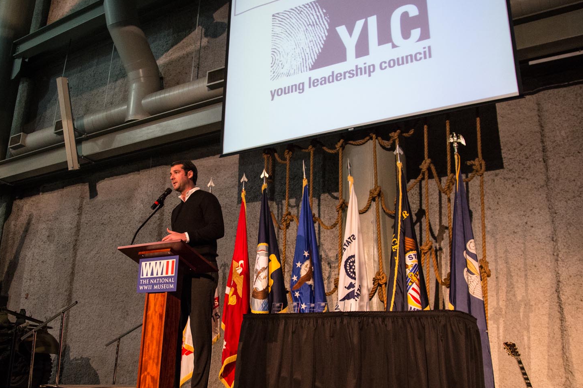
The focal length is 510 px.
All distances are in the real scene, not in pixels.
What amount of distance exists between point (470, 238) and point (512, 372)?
3.28 feet

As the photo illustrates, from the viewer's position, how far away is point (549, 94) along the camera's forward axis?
4.12 metres

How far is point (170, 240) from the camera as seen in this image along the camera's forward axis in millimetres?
2253

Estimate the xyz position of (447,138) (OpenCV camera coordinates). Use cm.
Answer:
(114, -40, 383)

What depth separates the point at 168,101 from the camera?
5.47m

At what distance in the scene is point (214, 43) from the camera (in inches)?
235

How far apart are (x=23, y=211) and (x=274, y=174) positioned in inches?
165

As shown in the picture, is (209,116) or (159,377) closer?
(159,377)

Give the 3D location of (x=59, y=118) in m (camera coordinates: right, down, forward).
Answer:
(-3.24, -1.06, 7.02)

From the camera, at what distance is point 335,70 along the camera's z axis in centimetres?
404

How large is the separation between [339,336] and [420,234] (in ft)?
5.70

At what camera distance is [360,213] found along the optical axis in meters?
3.92

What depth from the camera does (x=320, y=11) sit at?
4.31 meters

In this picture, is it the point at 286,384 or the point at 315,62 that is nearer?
the point at 286,384

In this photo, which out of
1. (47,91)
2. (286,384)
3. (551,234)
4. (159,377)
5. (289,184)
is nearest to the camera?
(159,377)

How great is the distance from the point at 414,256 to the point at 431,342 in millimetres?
1152

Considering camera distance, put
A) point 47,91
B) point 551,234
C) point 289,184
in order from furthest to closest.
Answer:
point 47,91 → point 289,184 → point 551,234

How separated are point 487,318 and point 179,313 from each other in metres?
2.26

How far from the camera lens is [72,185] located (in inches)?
262

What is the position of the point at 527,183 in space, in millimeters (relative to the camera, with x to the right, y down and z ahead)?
(1763, -74, 3961)

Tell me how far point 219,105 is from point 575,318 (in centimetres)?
353

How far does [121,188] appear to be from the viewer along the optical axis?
615 cm
